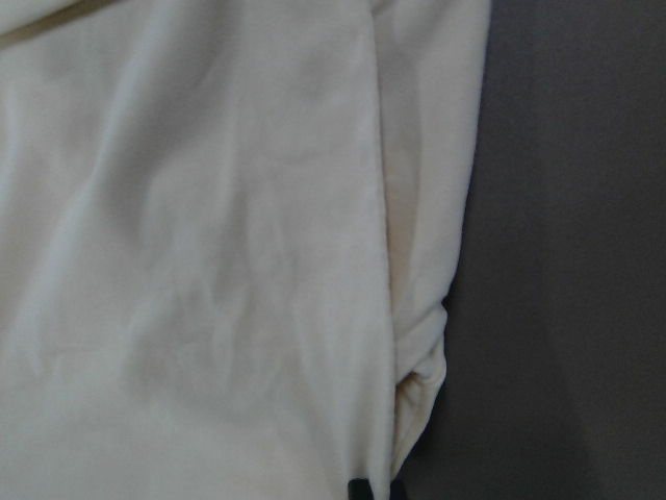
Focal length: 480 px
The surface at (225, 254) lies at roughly 7 inches from the camera.
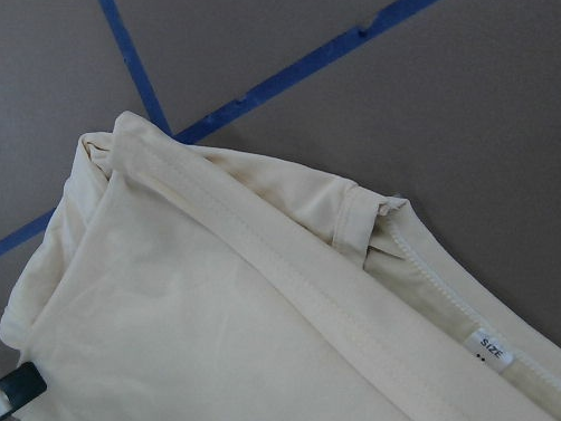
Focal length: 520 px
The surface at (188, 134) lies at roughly 12 inches from the camera.
